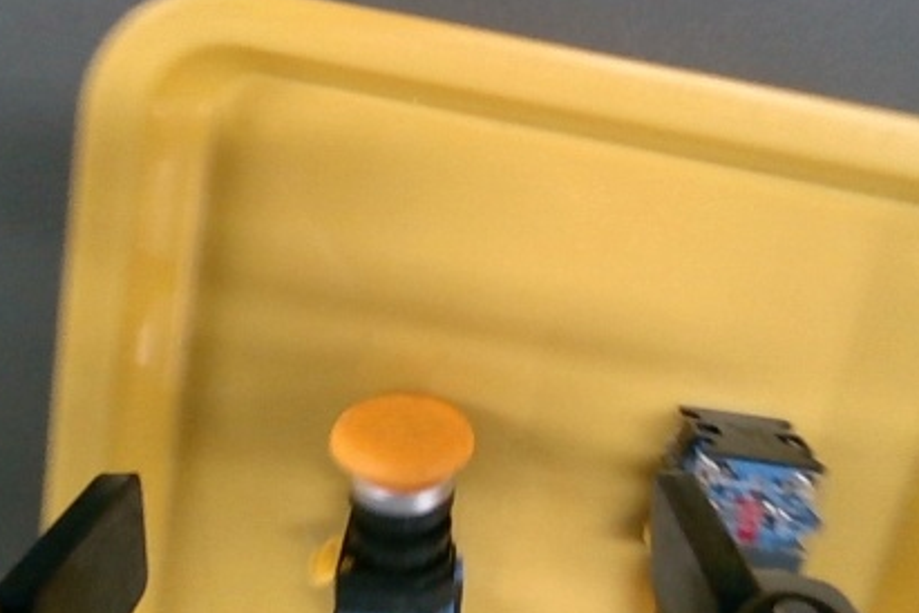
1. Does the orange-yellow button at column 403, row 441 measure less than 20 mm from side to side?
No.
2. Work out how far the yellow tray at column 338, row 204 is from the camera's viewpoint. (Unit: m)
Approx. 0.243 m.
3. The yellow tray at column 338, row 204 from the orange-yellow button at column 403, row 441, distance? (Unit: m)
Approx. 0.067 m.
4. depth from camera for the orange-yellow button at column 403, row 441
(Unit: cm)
Approx. 23.3 cm.
